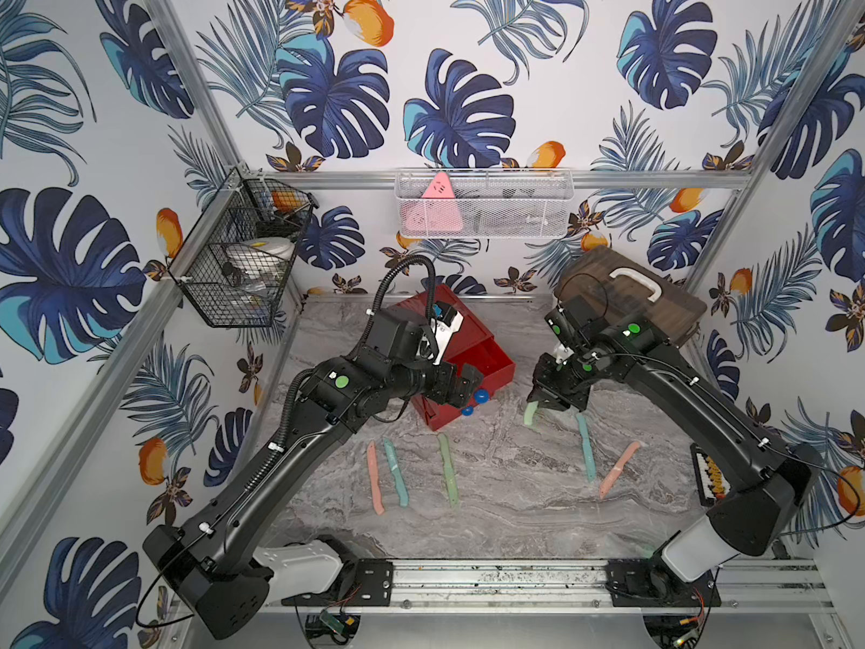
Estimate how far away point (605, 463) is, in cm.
91.5
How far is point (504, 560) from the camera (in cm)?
79.3
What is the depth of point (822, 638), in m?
0.71
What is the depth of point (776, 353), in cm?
88.8
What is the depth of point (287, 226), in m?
0.92
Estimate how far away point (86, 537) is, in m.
0.57
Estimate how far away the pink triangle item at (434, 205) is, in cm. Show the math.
Actual size ≈ 11.6 cm
Endpoints: (434, 178), (434, 232)
Size in pixels = 232 - 178 = 54 px
Focal length ≈ 400 px
Distance from the camera = focal length * actual size / size in pixels = 400 * 11.6 / 54 = 85.9 cm
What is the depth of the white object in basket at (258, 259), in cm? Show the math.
Actual size ≈ 12.9 cm
Endpoints: (226, 259), (290, 259)
Size in pixels = 290 - 226 = 64 px
Distance from the camera = focal length * actual size / size in pixels = 400 * 12.9 / 64 = 80.6 cm
